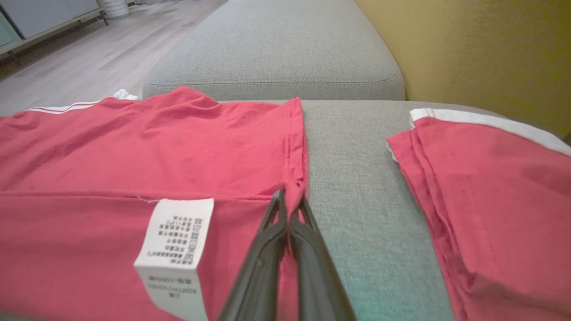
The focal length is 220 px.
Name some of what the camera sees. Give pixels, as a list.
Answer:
- white band (497, 122)

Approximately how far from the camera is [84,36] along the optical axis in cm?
198.2

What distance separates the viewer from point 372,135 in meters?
0.224

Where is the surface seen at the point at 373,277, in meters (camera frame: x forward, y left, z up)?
(0.129, -0.053, -0.059)

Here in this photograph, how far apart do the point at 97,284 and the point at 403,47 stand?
606mm

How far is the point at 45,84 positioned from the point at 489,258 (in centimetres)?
210.7

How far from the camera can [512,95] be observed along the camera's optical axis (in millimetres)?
331

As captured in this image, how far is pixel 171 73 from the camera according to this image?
432mm

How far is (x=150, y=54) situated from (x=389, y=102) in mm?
1799

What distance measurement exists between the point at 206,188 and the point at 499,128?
229mm

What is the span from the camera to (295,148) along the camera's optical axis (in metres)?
0.195

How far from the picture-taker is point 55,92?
122.1 centimetres

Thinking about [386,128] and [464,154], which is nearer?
[464,154]

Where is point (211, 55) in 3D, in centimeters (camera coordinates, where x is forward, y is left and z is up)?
(44.6, 15.0, 25.2)

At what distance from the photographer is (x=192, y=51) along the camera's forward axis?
0.465 metres

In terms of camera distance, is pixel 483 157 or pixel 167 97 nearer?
pixel 483 157

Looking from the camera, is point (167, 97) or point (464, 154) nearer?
point (464, 154)

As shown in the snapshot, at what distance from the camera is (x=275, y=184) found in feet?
0.537
